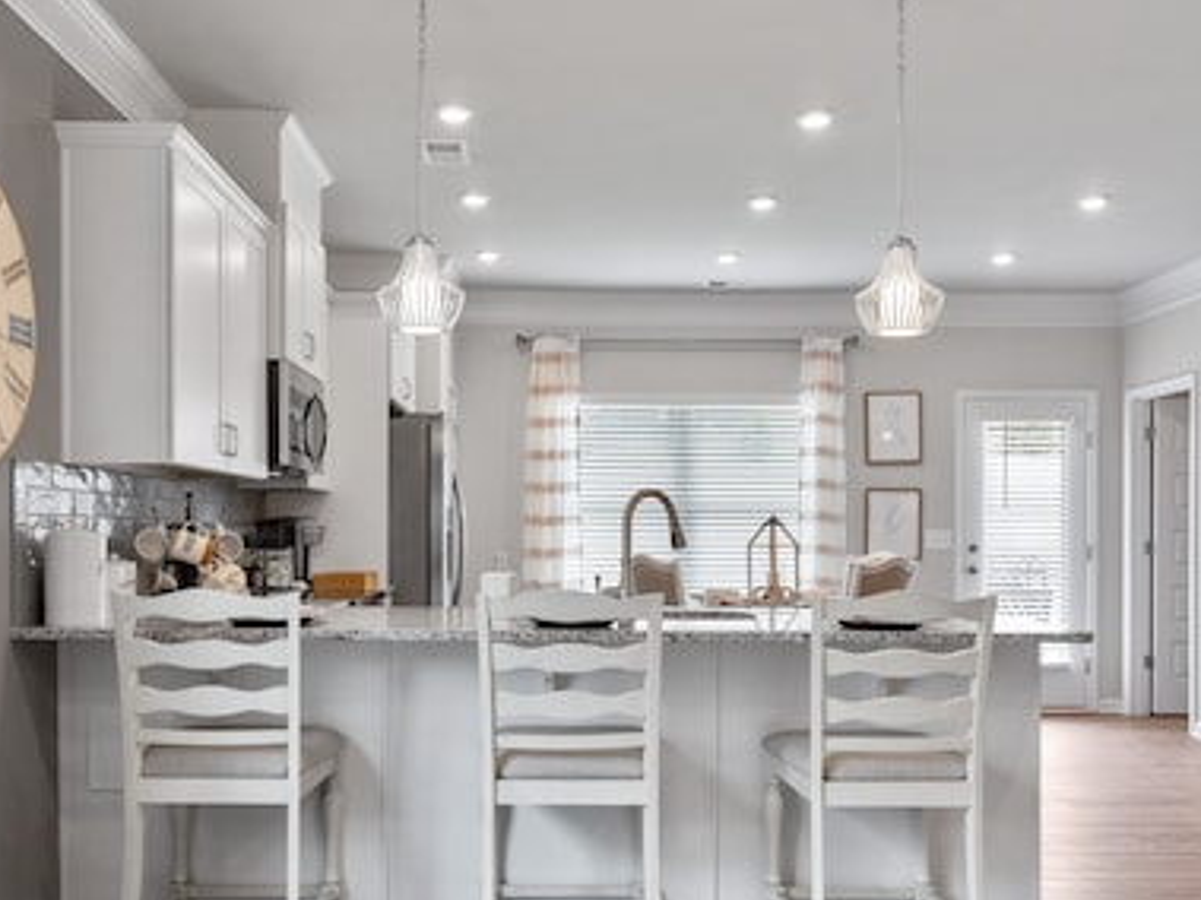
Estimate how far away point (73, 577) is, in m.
3.23
